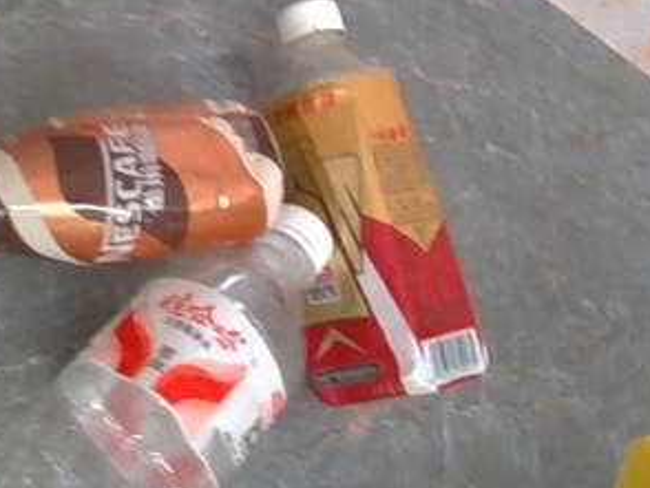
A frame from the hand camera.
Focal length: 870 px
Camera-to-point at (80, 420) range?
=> 277mm
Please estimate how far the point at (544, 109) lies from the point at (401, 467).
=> 280mm
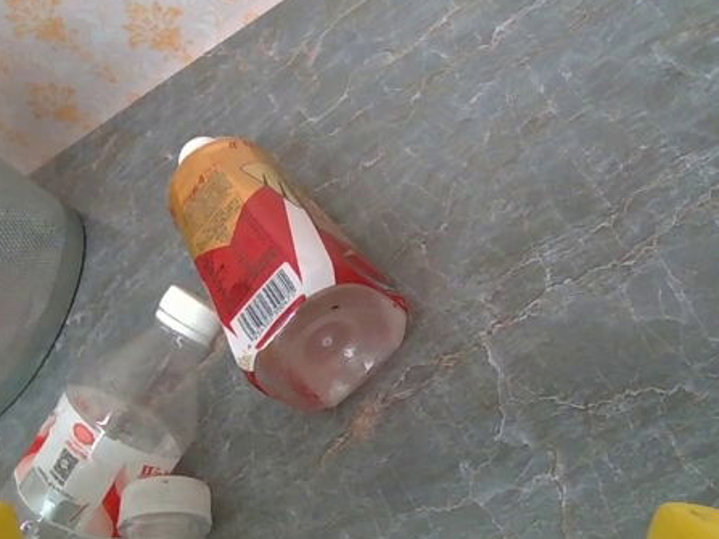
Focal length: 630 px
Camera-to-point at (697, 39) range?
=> 261mm
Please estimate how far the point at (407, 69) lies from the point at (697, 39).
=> 147mm
